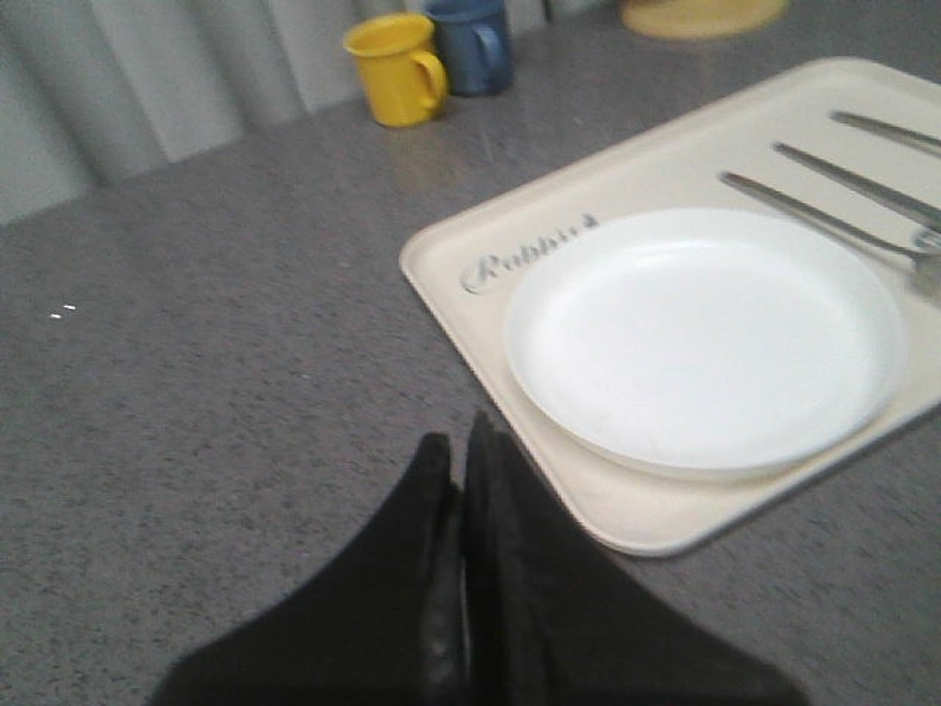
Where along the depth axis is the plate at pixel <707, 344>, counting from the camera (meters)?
0.362

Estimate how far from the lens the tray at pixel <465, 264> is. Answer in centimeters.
45.8

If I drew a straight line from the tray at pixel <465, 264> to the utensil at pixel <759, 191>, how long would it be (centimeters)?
18.8

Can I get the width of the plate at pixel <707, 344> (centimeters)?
18.0

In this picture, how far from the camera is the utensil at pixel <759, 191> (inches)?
17.7

